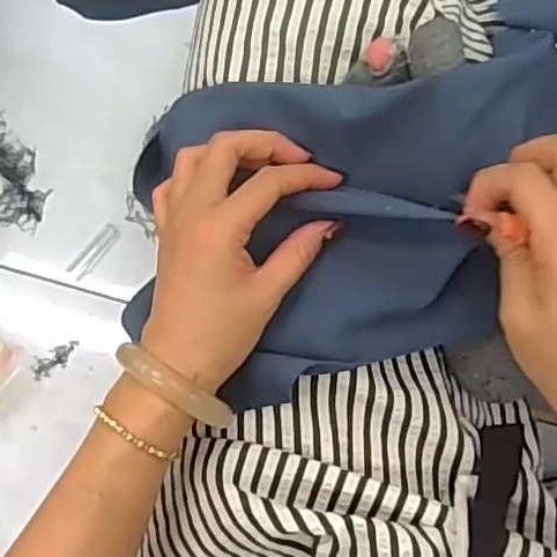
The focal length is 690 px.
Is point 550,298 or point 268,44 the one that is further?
point 268,44

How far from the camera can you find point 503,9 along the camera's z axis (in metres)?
0.448

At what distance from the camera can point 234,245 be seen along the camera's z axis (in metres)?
0.337

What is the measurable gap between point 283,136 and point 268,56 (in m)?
0.049

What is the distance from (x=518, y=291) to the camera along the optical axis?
32.0 centimetres

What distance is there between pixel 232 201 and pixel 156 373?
3.67 inches

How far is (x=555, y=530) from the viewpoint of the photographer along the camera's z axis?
413 mm

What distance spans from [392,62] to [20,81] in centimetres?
32.6

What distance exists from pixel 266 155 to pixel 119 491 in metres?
0.180

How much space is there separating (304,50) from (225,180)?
0.084 m

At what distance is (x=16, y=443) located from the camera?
547mm

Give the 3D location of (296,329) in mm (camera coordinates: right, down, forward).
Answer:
(9, 26, 365)

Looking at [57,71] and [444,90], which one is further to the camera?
[57,71]

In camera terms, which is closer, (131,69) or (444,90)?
(444,90)

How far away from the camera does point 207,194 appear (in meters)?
0.346

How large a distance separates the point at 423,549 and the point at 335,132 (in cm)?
21.2

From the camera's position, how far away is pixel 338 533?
344mm

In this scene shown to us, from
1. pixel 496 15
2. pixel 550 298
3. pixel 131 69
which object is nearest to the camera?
pixel 550 298

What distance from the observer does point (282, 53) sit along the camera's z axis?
1.201ft

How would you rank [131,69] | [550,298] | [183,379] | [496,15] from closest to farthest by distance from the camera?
[550,298]
[183,379]
[496,15]
[131,69]

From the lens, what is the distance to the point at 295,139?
0.367 metres

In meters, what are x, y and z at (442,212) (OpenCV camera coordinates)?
(0.081, -0.034, 0.345)

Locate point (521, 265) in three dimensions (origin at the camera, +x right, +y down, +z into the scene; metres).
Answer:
(0.110, -0.007, 0.322)
